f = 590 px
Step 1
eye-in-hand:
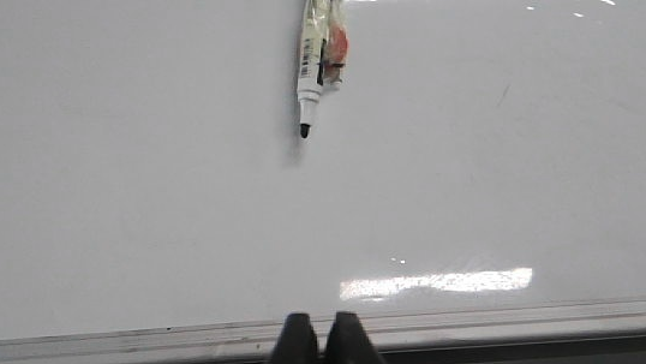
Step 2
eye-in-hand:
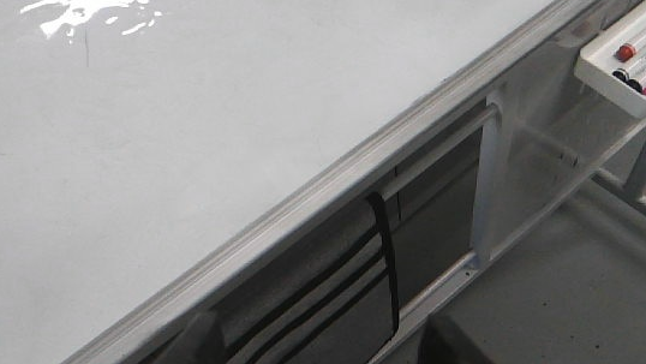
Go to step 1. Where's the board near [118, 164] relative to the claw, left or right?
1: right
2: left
2
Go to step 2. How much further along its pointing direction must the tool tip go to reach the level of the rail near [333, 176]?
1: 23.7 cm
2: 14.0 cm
1
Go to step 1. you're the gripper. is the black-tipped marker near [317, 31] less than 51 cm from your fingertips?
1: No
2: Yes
2
